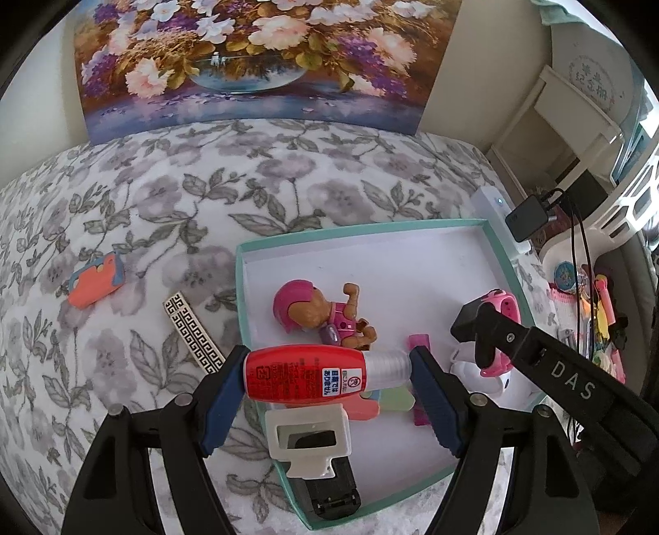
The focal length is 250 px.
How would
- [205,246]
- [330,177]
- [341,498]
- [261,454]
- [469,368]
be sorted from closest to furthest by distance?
[341,498] < [261,454] < [469,368] < [205,246] < [330,177]

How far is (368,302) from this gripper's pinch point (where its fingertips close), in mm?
101

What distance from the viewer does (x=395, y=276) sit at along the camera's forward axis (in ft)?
0.785

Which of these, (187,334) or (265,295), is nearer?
(187,334)

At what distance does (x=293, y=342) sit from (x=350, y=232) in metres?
0.107

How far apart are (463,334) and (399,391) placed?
8.7 centimetres

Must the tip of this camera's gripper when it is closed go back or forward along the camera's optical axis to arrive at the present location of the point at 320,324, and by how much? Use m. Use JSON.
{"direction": "forward", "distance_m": 0.049}

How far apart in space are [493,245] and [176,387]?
369mm

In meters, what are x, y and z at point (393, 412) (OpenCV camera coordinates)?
(0.055, 0.109, 0.187)

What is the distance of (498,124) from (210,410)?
668 mm

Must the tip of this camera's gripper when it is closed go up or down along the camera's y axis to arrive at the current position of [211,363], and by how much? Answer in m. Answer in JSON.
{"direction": "down", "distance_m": 0.025}

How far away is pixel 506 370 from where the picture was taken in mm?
130

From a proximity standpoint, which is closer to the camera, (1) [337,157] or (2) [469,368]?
(2) [469,368]

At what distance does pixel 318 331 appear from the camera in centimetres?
18.9

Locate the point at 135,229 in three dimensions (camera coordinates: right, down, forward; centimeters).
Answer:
(-20.8, -5.8, 21.0)

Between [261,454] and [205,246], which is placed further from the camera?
[205,246]

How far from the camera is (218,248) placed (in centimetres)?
22.0

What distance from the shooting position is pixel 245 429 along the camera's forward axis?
0.538 ft

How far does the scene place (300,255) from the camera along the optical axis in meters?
0.228

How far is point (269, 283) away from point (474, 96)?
529mm

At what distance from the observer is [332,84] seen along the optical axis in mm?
285

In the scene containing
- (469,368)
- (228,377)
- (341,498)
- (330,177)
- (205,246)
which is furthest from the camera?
(330,177)

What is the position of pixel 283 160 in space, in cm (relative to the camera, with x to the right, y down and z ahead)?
(-5.5, -15.0, 28.1)

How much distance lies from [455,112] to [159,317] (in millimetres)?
594

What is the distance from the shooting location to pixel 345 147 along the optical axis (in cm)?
31.5

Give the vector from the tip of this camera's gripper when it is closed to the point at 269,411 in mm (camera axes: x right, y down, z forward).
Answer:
(-38, 49, 16)

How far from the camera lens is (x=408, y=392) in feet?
0.604
